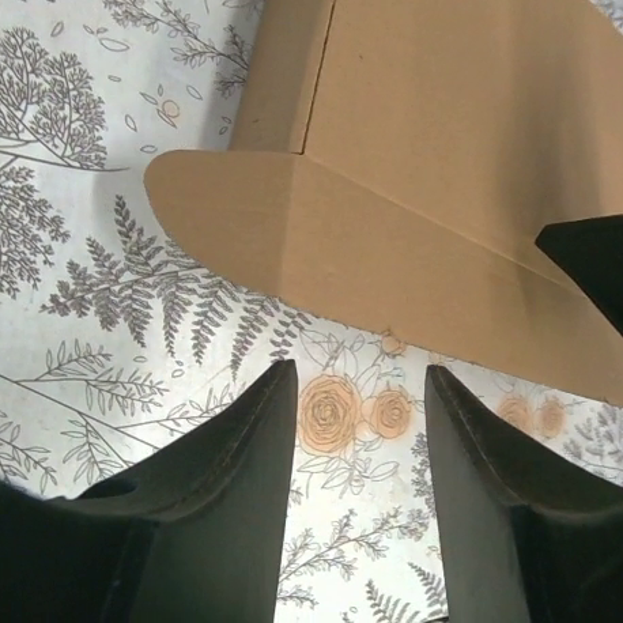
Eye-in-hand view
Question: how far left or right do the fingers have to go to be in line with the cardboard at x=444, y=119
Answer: right by 3.4 centimeters

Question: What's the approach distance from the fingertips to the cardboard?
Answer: 15.3 centimeters

